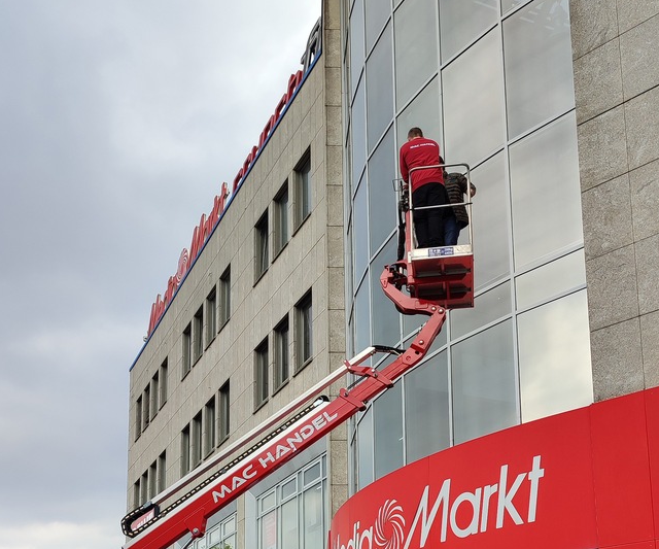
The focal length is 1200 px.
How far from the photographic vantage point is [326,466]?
24777mm

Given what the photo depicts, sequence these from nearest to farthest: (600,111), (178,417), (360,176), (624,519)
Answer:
(624,519) < (600,111) < (360,176) < (178,417)

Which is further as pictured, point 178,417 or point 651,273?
point 178,417

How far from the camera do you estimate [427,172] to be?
13.2 metres

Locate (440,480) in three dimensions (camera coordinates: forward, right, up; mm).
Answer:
(14574, 1344, -2500)

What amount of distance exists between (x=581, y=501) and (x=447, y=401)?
12.2 feet

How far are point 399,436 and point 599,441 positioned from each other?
5.51 meters

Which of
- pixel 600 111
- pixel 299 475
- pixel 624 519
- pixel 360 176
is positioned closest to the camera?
pixel 624 519

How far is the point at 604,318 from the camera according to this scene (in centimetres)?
1355

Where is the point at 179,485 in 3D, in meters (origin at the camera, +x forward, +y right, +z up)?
(12.06, -1.50, -2.12)

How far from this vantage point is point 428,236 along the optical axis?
12.9m

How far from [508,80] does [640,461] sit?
5.99m

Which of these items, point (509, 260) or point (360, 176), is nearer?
point (509, 260)

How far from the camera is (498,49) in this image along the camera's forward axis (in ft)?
52.7

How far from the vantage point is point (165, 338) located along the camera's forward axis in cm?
4557

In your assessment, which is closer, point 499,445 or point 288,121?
point 499,445

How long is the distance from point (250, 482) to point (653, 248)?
507 centimetres

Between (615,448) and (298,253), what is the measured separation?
17274mm

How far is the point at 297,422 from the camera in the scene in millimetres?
12348

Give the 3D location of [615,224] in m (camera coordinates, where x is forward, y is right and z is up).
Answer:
(13.70, 3.27, 0.58)

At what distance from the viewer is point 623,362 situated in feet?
43.2

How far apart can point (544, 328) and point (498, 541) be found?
8.68ft

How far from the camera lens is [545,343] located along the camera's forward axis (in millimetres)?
14340
